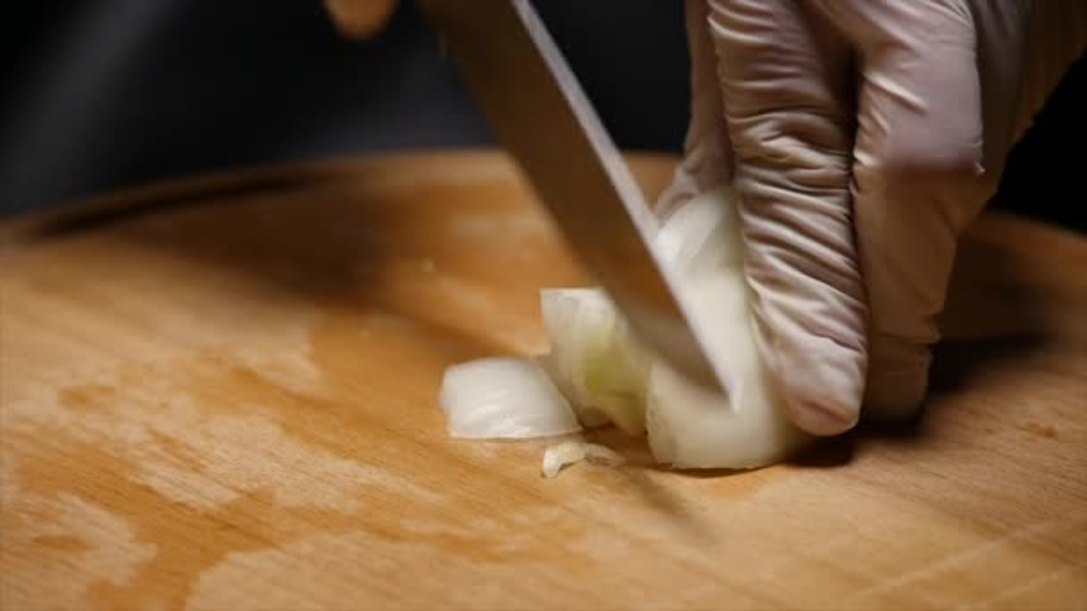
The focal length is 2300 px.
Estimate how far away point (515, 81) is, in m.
0.455
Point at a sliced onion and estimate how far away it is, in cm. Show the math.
Pixel: (726, 343)
Opposite edges: (705, 193), (726, 465)
Size in pixels = √((726 - 705)² + (465 - 193)²) = 273 px
Actual size ≈ 5.5 cm
Distance = focal length × actual size / size in pixels = 2300 × 5.5 / 273 = 46.3 cm
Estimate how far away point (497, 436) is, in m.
0.482
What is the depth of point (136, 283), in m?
0.566
